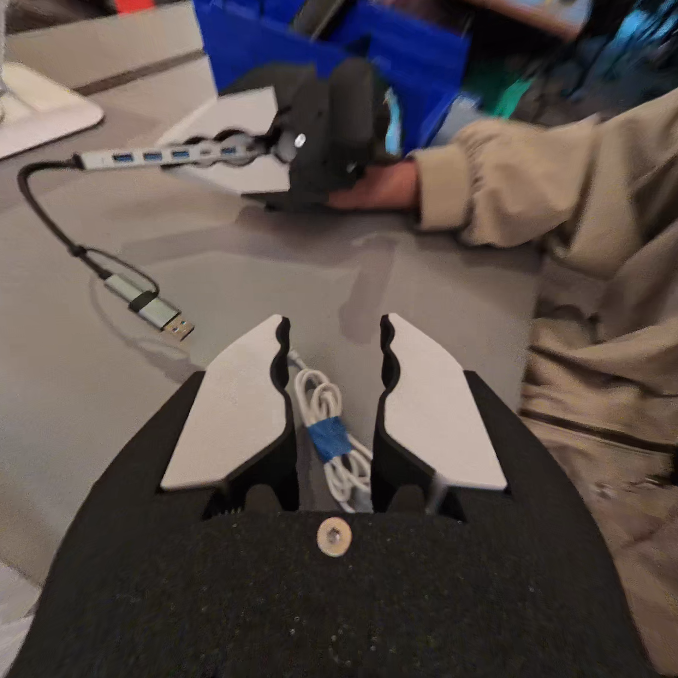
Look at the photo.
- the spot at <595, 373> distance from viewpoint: 26.2 centimetres.
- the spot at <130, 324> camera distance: 21.6 centimetres.
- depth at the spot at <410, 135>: 31.0 centimetres.
